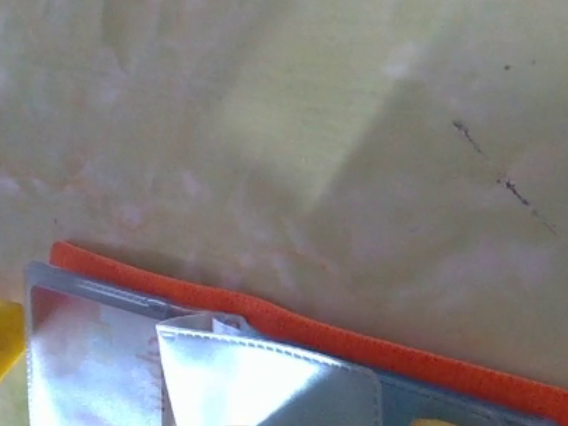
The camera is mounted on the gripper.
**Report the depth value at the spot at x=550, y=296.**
3.2 inches

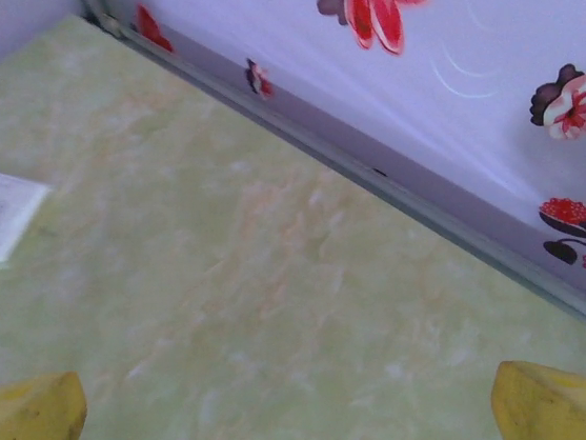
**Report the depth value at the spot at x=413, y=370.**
10.2 inches

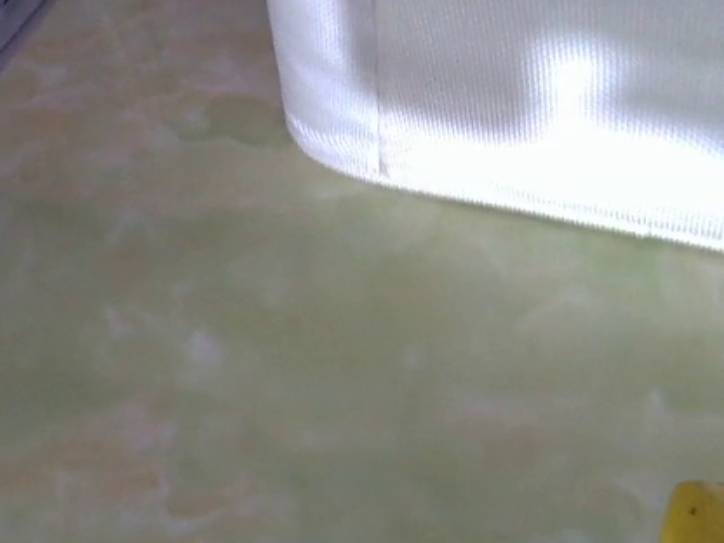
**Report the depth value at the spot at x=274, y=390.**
7.0 inches

